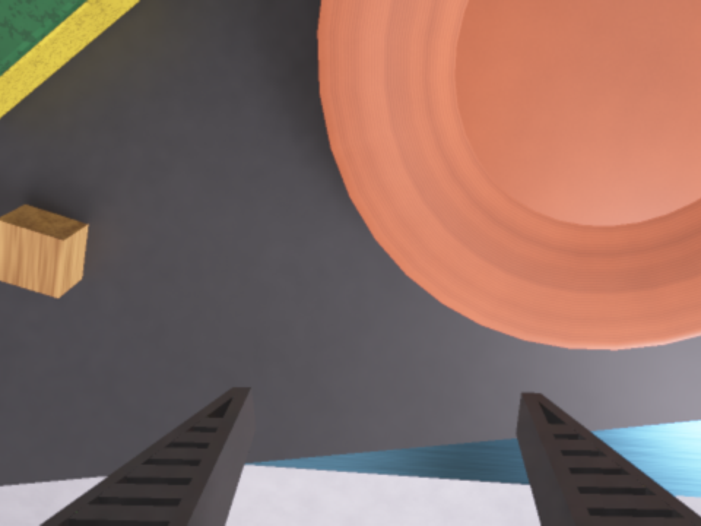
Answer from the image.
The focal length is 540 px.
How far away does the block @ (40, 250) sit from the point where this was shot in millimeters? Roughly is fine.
about 201 mm
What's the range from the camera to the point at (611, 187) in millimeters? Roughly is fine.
about 184 mm
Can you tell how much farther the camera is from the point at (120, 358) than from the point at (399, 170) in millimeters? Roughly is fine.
about 61 mm
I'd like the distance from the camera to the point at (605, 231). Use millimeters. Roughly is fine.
about 190 mm
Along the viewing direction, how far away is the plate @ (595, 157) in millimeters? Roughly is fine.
about 180 mm
